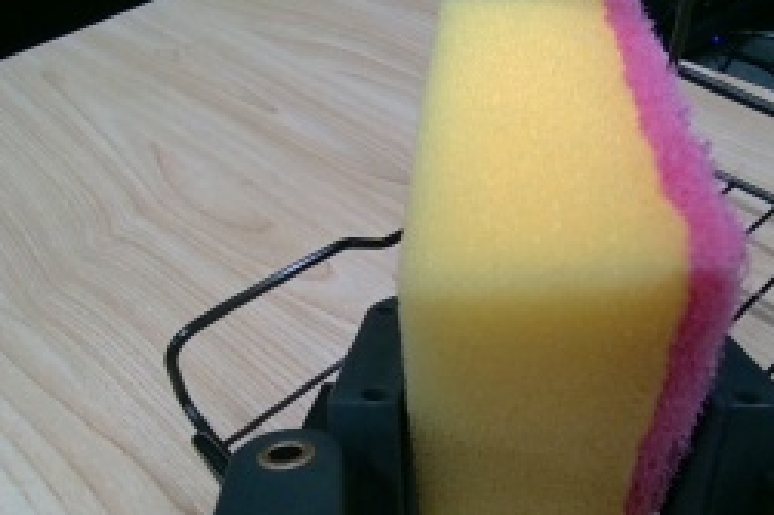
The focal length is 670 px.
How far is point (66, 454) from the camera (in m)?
0.216
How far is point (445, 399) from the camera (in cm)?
6.7
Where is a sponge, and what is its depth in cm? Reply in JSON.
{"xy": [553, 442], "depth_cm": 7.0}
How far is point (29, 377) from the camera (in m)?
0.237
